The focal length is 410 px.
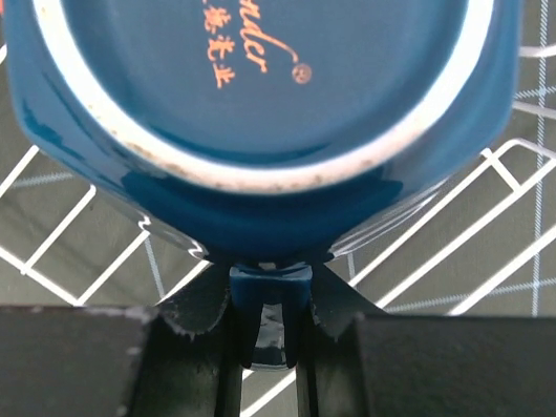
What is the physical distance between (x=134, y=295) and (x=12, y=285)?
65 mm

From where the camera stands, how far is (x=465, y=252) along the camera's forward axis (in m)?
0.225

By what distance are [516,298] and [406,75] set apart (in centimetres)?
21.8

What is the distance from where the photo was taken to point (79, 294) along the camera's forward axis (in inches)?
8.76

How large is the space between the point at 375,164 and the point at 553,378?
0.134ft

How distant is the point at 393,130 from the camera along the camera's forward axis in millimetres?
67

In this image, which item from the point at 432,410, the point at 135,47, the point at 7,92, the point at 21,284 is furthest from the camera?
the point at 21,284

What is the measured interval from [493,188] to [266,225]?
0.601ft

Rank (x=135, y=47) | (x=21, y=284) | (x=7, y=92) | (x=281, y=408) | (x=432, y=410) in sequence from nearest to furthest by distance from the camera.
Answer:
(x=432, y=410) → (x=135, y=47) → (x=7, y=92) → (x=21, y=284) → (x=281, y=408)

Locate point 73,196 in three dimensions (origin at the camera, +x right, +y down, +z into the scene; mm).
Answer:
(-102, -6, 205)

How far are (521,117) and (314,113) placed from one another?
179 mm

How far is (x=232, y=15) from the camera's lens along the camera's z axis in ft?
0.218

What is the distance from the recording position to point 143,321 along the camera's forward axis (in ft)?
0.122

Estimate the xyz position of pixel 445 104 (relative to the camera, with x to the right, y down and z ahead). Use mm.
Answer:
(28, -17, 67)

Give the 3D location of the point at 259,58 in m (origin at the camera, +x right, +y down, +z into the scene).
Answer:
(-0.003, -0.025, 0.067)

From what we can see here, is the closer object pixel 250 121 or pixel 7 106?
pixel 250 121

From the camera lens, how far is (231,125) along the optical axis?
66mm

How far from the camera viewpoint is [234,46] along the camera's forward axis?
0.218 ft

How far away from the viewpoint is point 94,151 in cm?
6.7

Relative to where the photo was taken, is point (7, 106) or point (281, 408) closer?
point (7, 106)

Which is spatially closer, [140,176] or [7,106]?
[140,176]

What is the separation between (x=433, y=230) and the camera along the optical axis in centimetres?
21.9
